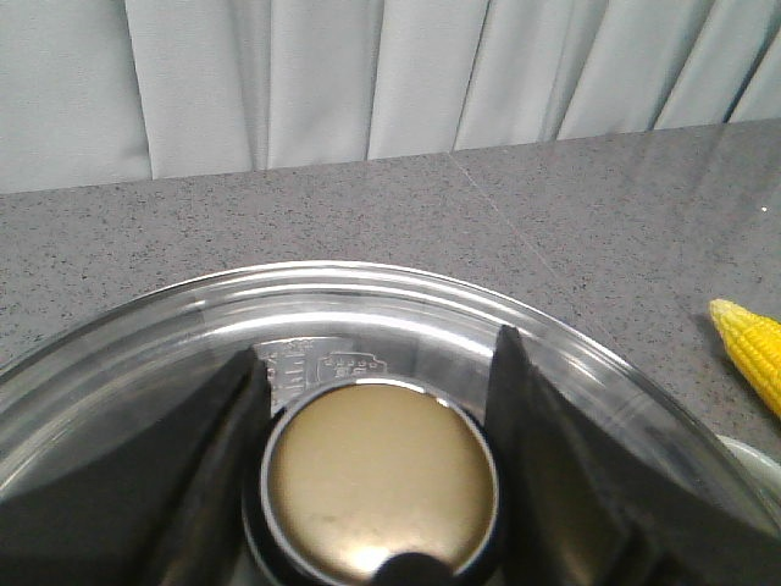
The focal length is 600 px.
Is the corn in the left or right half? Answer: right
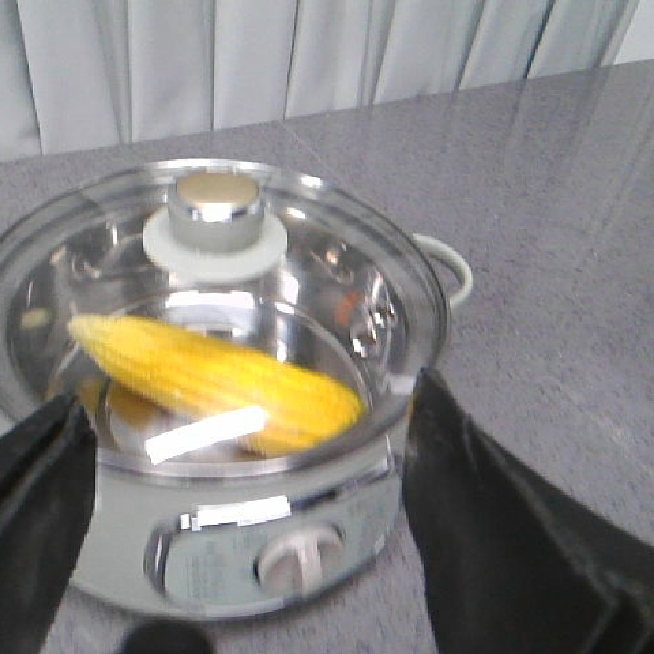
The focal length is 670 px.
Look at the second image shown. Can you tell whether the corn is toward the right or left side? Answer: left
